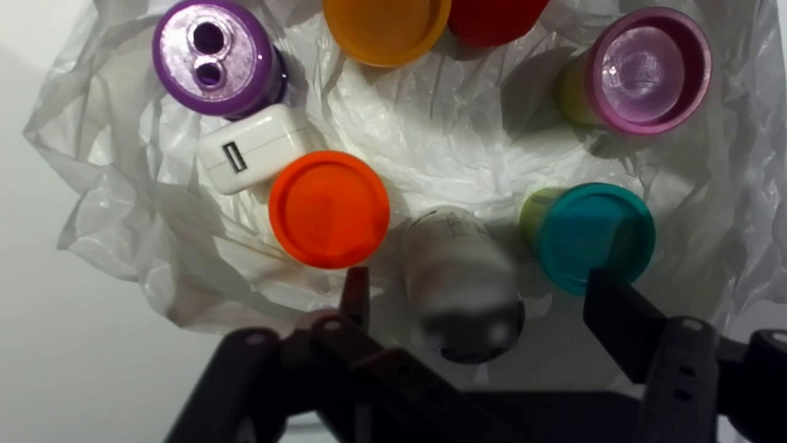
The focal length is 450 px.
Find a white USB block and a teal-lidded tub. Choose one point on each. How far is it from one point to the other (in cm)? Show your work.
White USB block: at (255, 147), depth ≈ 19.3 cm
Teal-lidded tub: at (593, 237), depth ≈ 20.1 cm
Difference in the image plane ≈ 15.3 cm
Depth difference = 20.1 − 19.3 = 0.8 cm
Distance = √(difference in the image plane² + depth difference²) = √(15.3² + 0.8²) = 15.3 cm
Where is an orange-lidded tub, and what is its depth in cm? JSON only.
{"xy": [329, 209], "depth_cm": 19.4}
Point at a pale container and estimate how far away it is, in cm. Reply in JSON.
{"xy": [455, 264], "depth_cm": 17.0}
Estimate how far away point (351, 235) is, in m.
0.20
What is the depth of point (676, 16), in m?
0.18
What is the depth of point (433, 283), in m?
0.17
